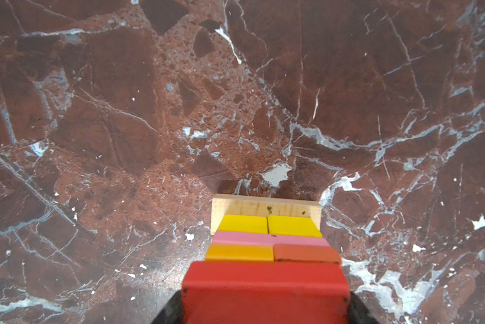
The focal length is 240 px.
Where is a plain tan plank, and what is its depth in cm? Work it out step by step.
Position in the image: (227, 204)
Edges: (211, 214), (320, 214)
Size in pixels = 320 - 211 = 109 px
Physical size: about 7.5 cm
Depth = focal length * physical size / size in pixels = 240 * 7.5 / 109 = 16.5 cm
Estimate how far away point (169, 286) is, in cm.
18.2
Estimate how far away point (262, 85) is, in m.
0.167
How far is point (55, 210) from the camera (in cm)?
17.6
